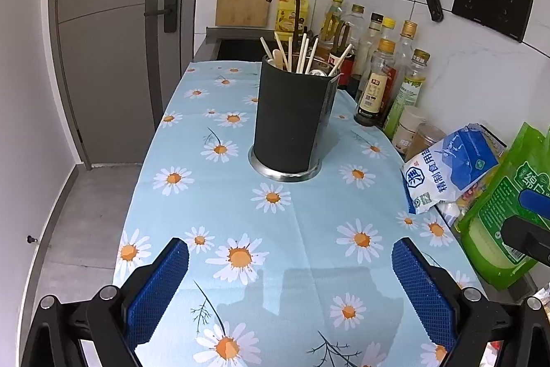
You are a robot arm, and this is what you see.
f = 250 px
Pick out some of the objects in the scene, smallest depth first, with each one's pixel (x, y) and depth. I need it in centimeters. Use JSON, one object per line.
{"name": "black utensil holder", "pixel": [294, 110], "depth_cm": 31.1}
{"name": "wooden spatula", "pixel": [278, 55], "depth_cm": 33.6}
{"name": "blue white salt bag", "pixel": [444, 171], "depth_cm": 36.3}
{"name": "glass bottle", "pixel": [415, 74], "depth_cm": 44.0}
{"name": "glass bottle", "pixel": [404, 51], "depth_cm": 45.9}
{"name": "glass bottle", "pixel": [387, 33], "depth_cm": 51.1}
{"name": "glass bottle", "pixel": [367, 112], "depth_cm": 53.5}
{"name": "glass bottle", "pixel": [370, 39], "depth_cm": 56.9}
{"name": "glass bottle", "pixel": [349, 31], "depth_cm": 62.4}

